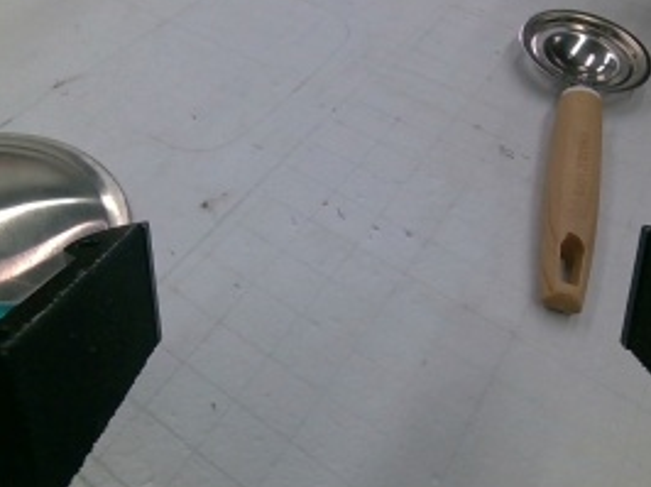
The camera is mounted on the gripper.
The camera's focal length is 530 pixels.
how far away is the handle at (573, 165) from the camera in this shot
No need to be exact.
Around 9 inches.
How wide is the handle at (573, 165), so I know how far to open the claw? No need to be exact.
Approximately 1 inch.
